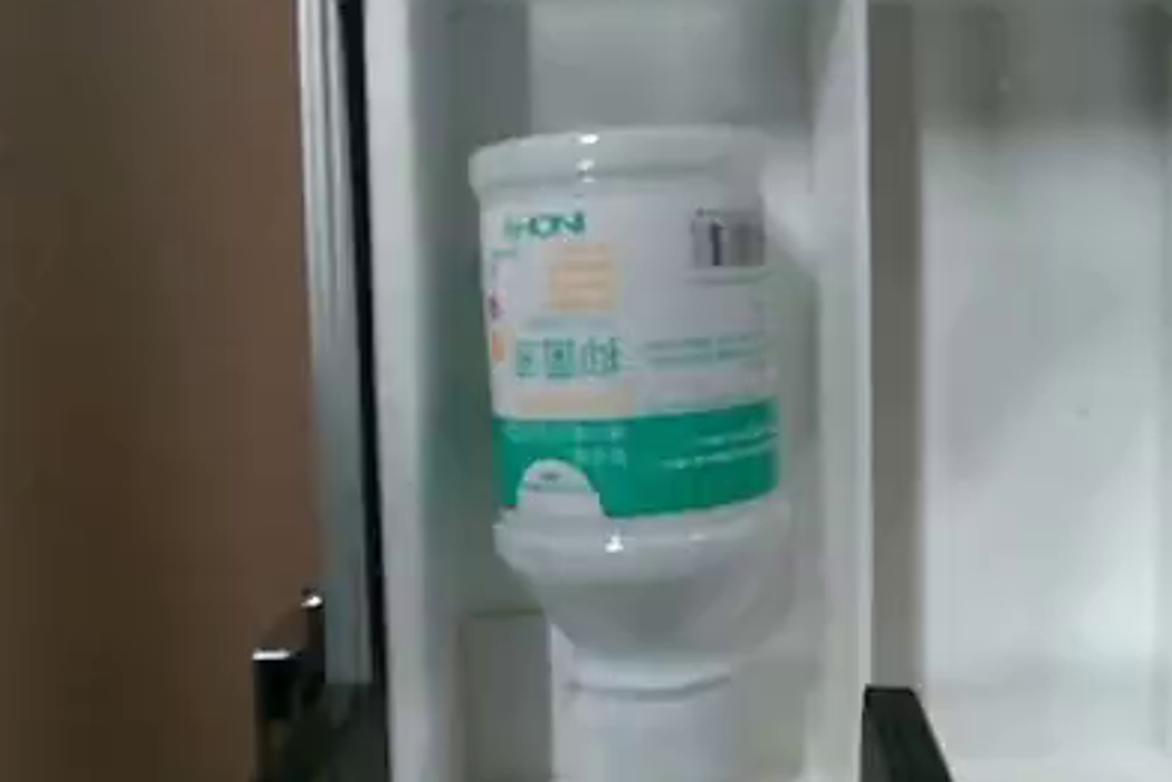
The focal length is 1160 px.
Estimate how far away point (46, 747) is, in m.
0.28
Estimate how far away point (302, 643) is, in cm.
16.3
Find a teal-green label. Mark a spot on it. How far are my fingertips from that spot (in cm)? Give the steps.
Where the fingertips would meet: at (627, 729), depth ≈ 15.6 cm
Teal-green label: at (666, 464), depth ≈ 16.1 cm
Forward = object depth - fingertip depth = 16.1 - 15.6 = 0.5 cm
Right of the fingertips ≈ 0.5 cm
Down from the fingertips ≈ -3.5 cm
Distance = √(forward² + right² + down²) = √(0.5² + 0.5² + (-3.5)²) = 3.6 cm
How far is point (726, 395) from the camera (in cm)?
16.3
